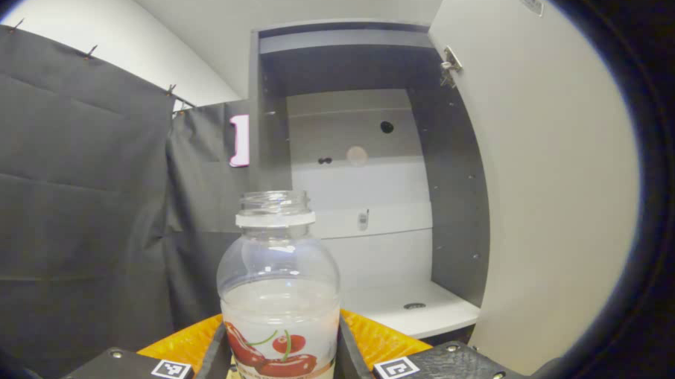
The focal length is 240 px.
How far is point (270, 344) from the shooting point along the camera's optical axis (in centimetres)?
7.4

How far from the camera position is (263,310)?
0.244 ft

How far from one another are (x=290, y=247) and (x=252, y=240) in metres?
0.015

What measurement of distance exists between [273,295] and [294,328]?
19 mm

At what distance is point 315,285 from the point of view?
0.084m

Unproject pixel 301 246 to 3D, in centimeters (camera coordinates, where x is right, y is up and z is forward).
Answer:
(-1.3, -2.5, 8.7)

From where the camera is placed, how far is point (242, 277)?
0.256 ft

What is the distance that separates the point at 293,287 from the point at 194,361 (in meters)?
0.064

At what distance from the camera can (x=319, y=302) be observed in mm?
83

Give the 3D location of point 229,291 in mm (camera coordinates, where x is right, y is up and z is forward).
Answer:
(-40, -46, 78)

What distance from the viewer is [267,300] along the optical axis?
0.247 feet

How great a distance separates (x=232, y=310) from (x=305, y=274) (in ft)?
0.115

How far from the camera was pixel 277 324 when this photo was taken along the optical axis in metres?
0.074

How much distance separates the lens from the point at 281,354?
76 millimetres

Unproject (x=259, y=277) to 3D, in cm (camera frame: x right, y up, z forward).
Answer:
(-2.7, -3.7, 7.7)

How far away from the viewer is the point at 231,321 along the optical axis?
77mm
